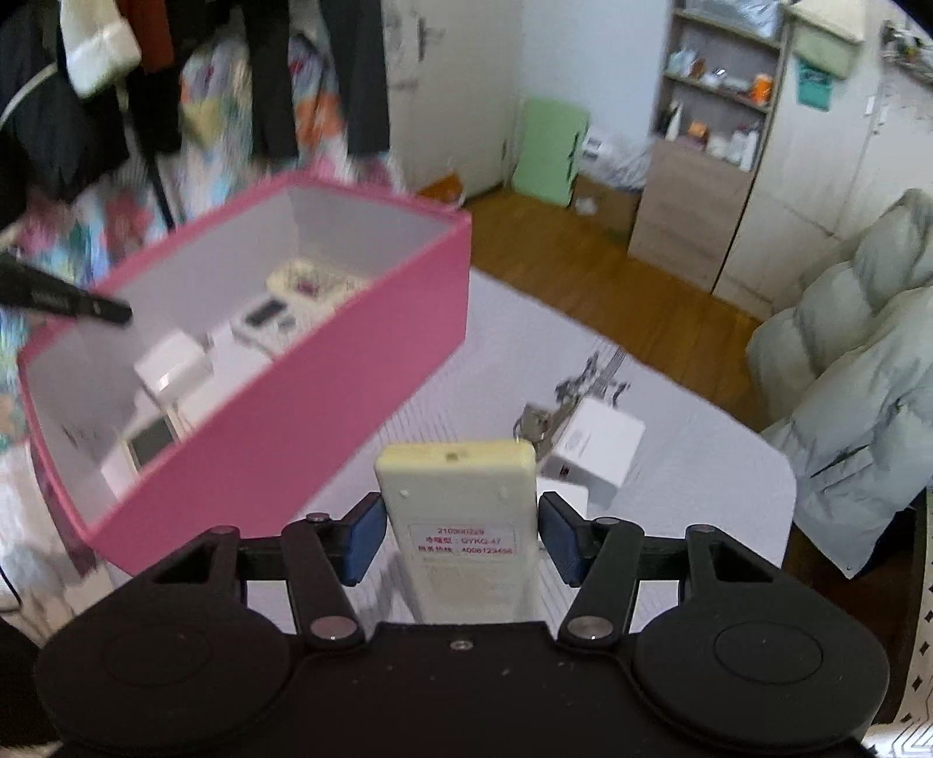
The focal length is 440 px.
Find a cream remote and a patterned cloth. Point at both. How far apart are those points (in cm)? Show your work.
Cream remote: at (461, 504), depth ≈ 12.0 cm
Patterned cloth: at (127, 211), depth ≈ 65.6 cm
Gap in the image plane ≈ 83.9 cm
Depth gap = 65.6 - 12.0 = 53.6 cm
Total distance = sqrt(gap in the image plane^2 + depth gap^2) = sqrt(83.9^2 + 53.6^2) = 99.6 cm
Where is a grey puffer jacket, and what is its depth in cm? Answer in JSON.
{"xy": [824, 401], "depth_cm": 49.8}
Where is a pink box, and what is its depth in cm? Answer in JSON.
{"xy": [248, 469], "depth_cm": 19.4}
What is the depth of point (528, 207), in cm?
215.5
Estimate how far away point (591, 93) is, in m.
1.702
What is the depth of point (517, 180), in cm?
230.7
